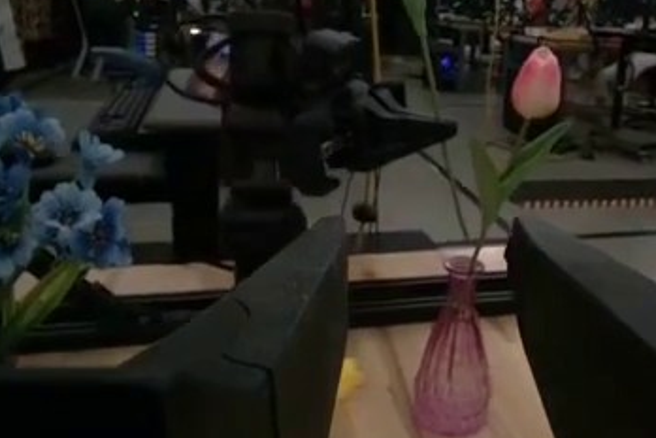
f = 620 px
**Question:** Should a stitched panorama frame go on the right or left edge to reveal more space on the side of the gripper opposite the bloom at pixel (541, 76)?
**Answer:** left

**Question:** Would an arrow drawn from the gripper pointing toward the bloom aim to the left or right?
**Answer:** right

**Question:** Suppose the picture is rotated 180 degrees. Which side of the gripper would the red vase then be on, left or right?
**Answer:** left

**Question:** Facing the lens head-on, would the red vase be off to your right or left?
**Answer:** left

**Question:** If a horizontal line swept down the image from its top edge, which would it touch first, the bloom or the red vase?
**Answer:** the bloom

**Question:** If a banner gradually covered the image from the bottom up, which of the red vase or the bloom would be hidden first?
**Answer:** the red vase

